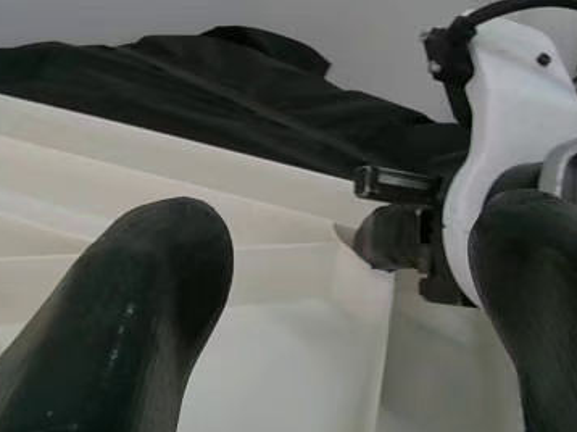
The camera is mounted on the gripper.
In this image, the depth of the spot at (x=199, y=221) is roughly 0.093 metres.
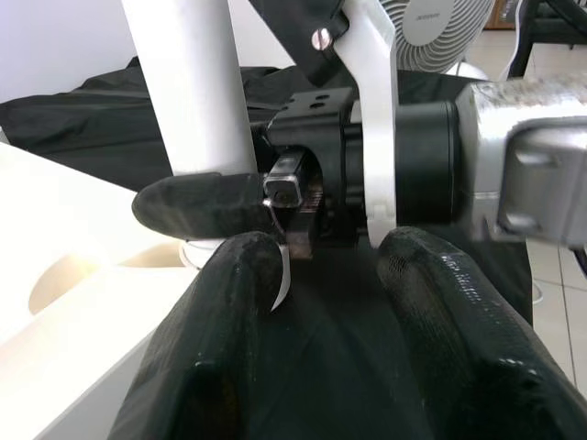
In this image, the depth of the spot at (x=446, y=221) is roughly 0.135 metres.
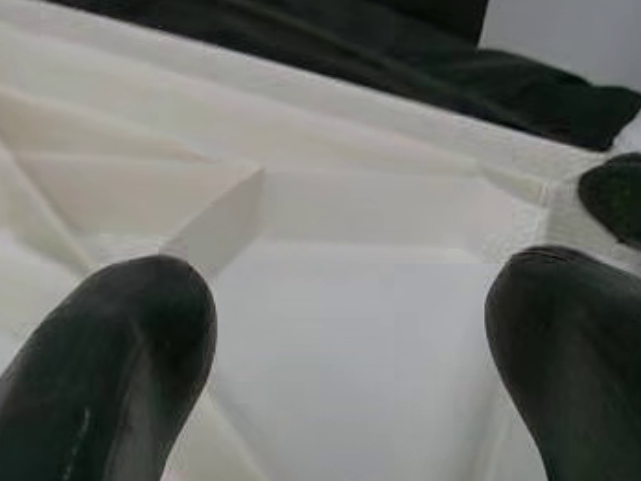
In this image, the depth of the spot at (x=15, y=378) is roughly 0.067 metres.
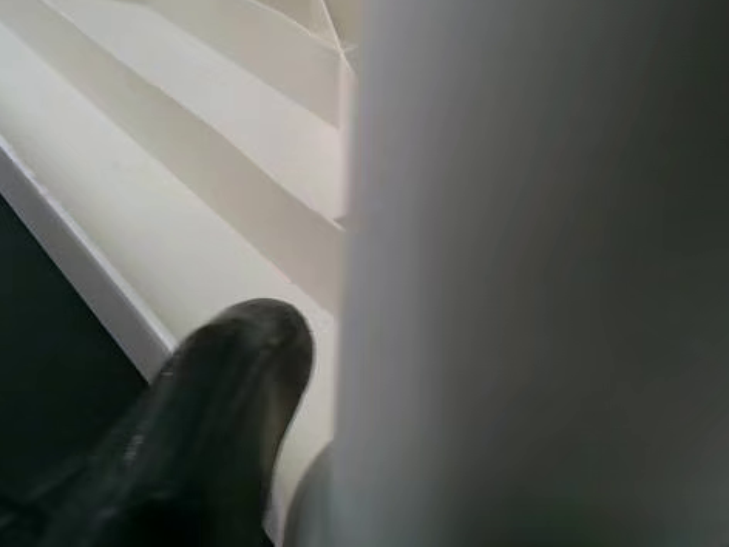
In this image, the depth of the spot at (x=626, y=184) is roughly 0.060 metres.
